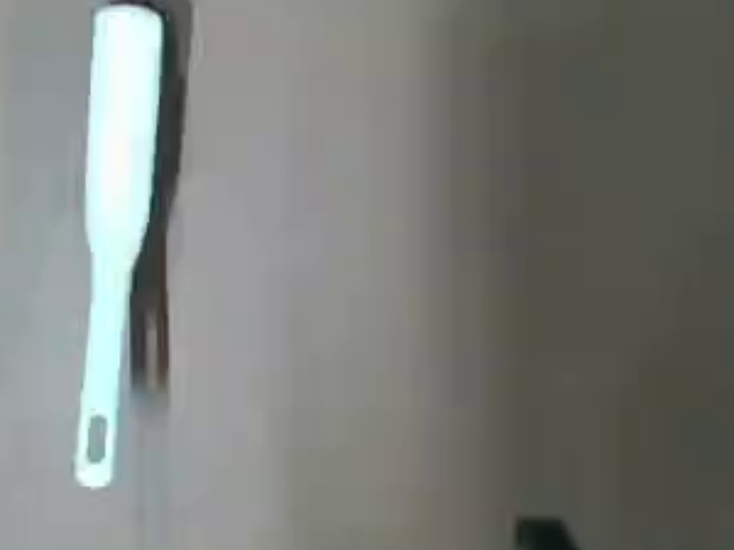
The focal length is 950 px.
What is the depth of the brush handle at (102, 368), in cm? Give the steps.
Actual size ≈ 14.1 cm
Edges: (92, 488), (111, 271)
Size in pixels = √((111 − 92)² + (488 − 271)²) = 218 px
Depth = focal length × actual size ÷ size in pixels = 950 × 14.1 ÷ 218 = 61.4 cm
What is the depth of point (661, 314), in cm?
61.2
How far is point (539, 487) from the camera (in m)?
0.634
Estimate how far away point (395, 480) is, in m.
0.634
